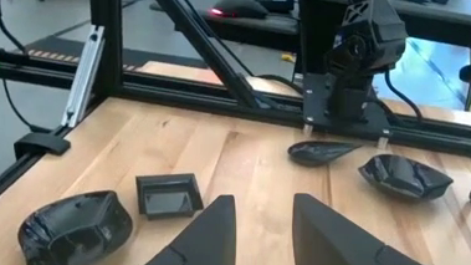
Judging by the image, how wide do you think the blob plate is, in inches? Format: JSON
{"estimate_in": 3.5}
The blob plate is how far from the camera, in inches? Format: JSON
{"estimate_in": 13.3}
